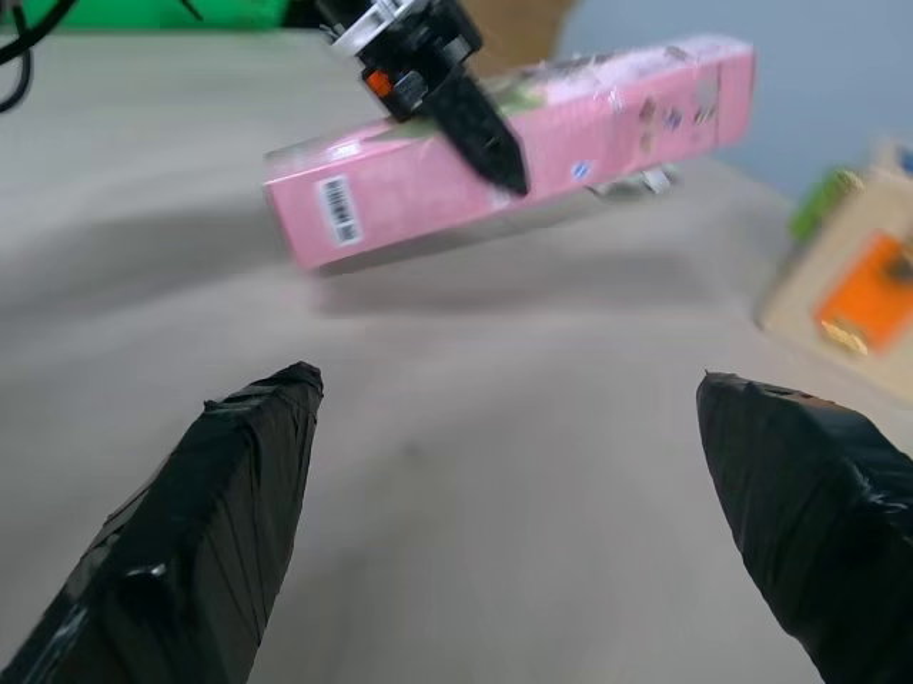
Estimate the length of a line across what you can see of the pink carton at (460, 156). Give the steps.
Real size ≈ 26.5 cm
Opposite edges: (277, 211), (754, 70)
Size in pixels = sqrt((754 - 277)^2 + (211 - 70)^2) = 497 px
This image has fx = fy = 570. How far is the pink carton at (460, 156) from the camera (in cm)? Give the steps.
Depth = focal length * real size / size in pixels = 570 * 26.5 / 497 = 30.4 cm
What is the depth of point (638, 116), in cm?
30.0
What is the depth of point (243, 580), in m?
0.067
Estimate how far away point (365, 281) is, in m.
0.340
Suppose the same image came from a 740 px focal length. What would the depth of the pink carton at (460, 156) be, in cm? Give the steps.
Depth = focal length * real size / size in pixels = 740 * 26.5 / 497 = 39.5 cm
